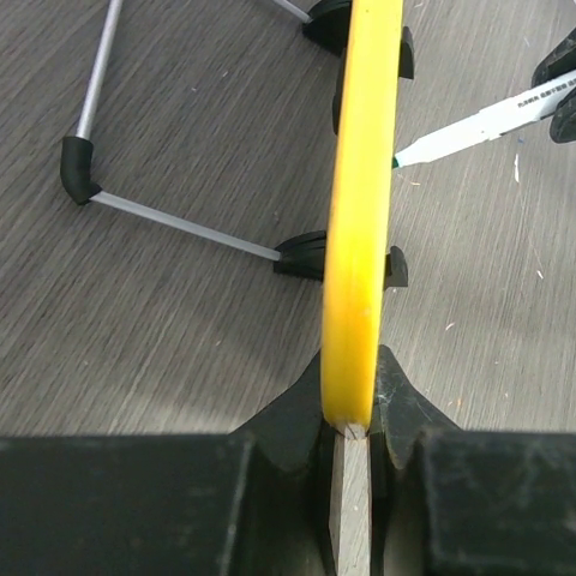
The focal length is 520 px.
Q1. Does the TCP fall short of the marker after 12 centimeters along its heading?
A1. No.

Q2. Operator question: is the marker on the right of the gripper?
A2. Yes.

